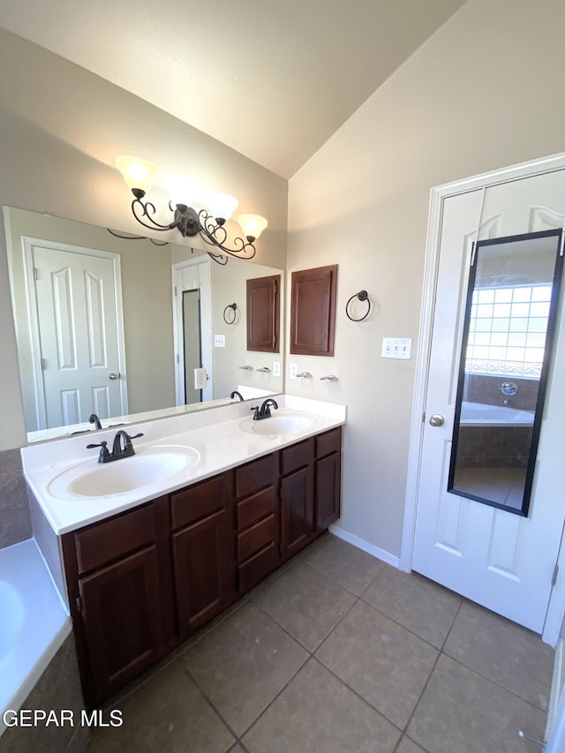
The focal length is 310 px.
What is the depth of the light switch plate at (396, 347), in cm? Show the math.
Endpoints: (381, 348), (411, 348)
Actual size ~ 17.3 cm
Size in the image = 411 - 381 = 30 px
Depth = focal length * actual size / size in the image = 310 * 17.3 / 30 = 178.8 cm
